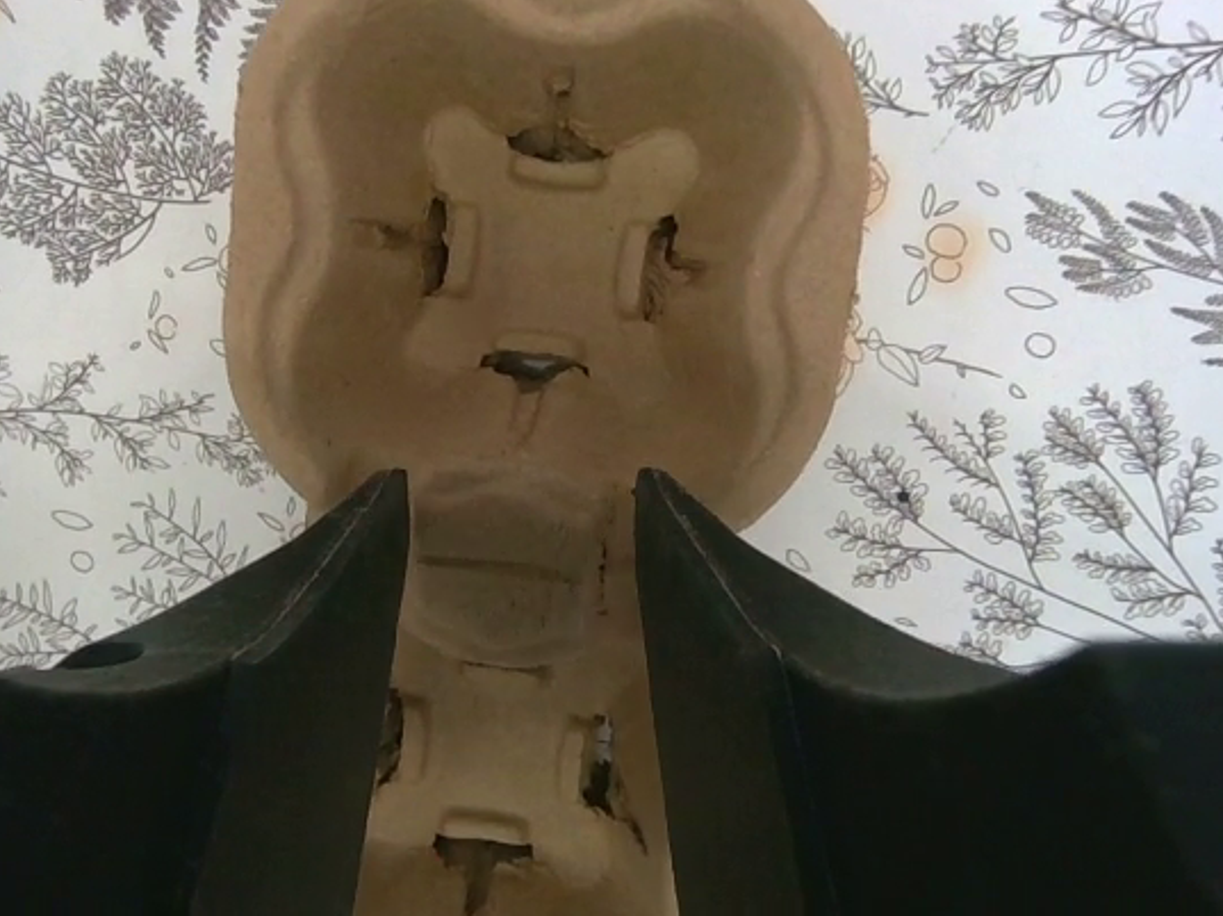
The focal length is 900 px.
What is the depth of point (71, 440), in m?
0.23
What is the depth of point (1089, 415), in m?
0.21
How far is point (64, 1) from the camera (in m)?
0.23
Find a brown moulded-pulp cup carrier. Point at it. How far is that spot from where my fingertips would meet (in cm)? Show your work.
Where the fingertips would meet: pixel (518, 494), depth ≈ 14.9 cm
Brown moulded-pulp cup carrier: pixel (543, 249), depth ≈ 18.8 cm
Forward = object depth - fingertip depth = 18.8 - 14.9 = 3.9 cm
Right of the fingertips ≈ 0.5 cm
Down from the fingertips ≈ -4.6 cm
Distance = sqrt(forward^2 + right^2 + down^2) = sqrt(3.9^2 + 0.5^2 + (-4.6)^2) = 6.1 cm
